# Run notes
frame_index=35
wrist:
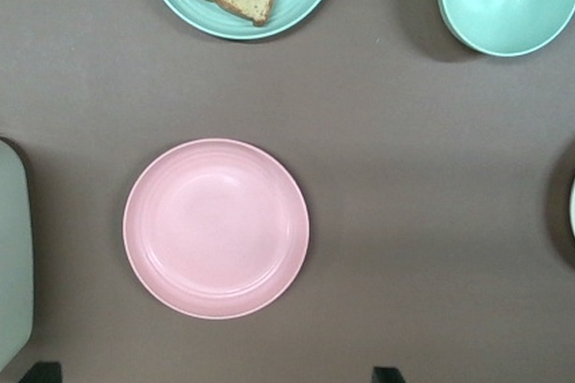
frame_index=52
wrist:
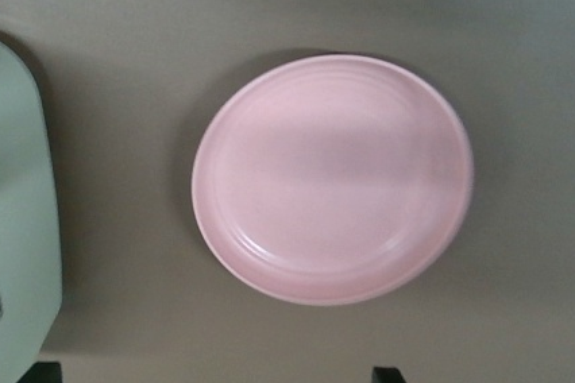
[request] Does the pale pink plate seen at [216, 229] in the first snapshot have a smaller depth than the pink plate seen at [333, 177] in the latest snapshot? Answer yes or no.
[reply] No
